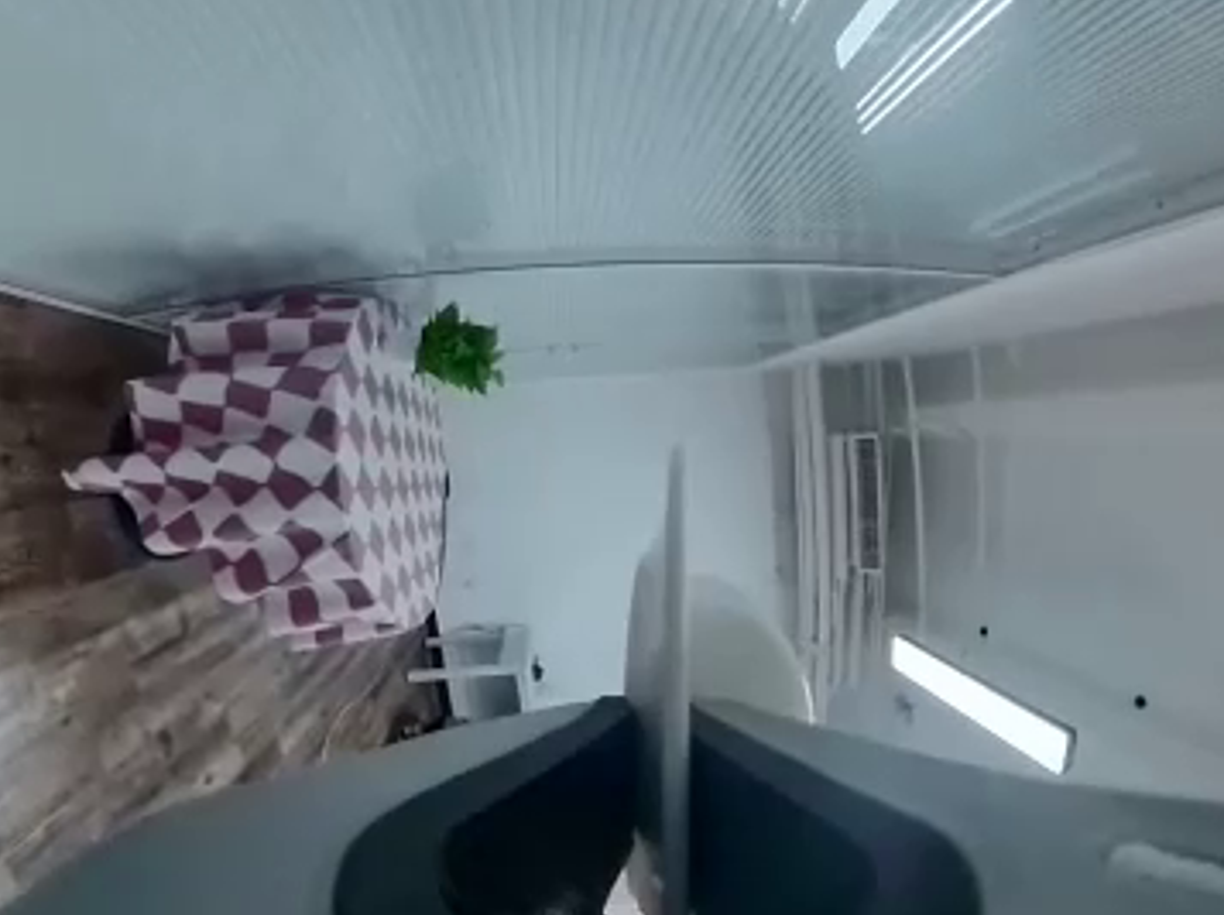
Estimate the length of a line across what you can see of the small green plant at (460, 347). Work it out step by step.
Physical size ≈ 18.5 cm
Endpoints: (416, 347), (502, 347)
Size in the image = 502 - 416 = 86 px
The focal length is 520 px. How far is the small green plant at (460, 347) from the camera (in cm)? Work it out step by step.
Distance from the camera = focal length × physical size / size in the image = 520 × 18.5 / 86 = 111.9 cm
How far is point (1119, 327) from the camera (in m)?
1.833
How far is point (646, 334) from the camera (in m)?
2.127
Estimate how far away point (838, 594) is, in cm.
343.4
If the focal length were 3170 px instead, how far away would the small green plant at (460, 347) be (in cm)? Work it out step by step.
Distance from the camera = focal length × physical size / size in the image = 3170 × 18.5 / 86 = 681.9 cm
